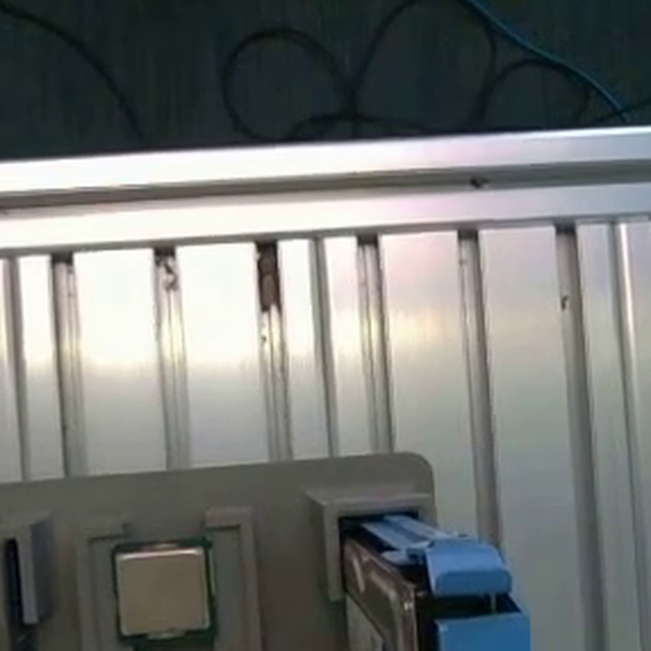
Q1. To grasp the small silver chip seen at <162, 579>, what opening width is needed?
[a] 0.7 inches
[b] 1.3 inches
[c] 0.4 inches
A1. b

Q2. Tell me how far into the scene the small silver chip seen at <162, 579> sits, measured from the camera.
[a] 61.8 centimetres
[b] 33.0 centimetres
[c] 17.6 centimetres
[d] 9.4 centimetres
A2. b

